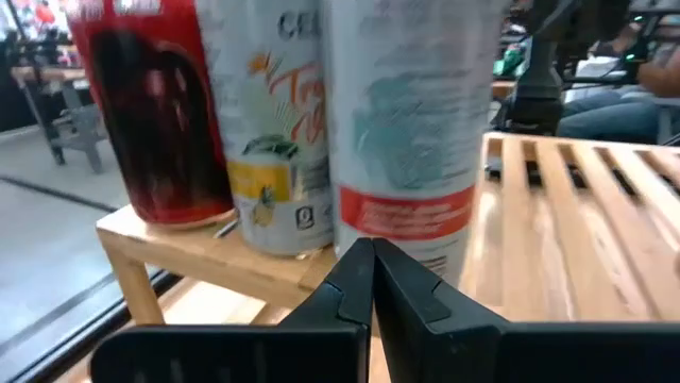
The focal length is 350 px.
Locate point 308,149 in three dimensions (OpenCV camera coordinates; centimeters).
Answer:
(-1.4, -1.8, 13.9)

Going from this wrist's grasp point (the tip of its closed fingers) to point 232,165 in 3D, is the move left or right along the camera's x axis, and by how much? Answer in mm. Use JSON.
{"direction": "left", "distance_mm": 58}

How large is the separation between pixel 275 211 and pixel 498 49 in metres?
0.10

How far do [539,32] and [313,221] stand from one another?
290 millimetres

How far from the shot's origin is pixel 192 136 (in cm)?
16.4

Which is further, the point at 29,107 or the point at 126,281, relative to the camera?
the point at 29,107

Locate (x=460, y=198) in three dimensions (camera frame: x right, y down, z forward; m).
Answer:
(0.041, 0.001, 0.120)

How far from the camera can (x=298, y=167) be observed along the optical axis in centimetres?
14.1

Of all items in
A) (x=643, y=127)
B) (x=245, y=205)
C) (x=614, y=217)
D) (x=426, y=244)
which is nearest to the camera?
(x=426, y=244)

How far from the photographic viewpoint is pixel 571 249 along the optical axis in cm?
16.3

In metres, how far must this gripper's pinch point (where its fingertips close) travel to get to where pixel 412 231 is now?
0.02

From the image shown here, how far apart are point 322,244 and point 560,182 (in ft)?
0.56

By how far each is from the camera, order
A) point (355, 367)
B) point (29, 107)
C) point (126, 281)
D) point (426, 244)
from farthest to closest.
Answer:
point (29, 107) > point (126, 281) > point (426, 244) > point (355, 367)

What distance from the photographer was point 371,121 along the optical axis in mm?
106

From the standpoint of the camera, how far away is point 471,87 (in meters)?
0.10

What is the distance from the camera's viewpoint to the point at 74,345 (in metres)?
0.31

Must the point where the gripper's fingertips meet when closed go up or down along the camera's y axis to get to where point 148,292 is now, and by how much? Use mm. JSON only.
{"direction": "down", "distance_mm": 44}

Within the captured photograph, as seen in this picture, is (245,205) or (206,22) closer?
(206,22)

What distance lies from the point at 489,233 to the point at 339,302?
14.0 cm

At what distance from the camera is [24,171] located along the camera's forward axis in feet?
9.88

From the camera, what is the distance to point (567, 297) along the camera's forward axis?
0.14 m

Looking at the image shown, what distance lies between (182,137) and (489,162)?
0.719 feet

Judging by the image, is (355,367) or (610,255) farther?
(610,255)

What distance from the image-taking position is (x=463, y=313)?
6.1 cm

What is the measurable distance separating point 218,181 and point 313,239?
61 mm

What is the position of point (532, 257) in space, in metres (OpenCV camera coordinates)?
(0.090, 0.030, 0.161)

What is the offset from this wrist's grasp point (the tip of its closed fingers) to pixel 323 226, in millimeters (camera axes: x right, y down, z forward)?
(-19, -4, 50)
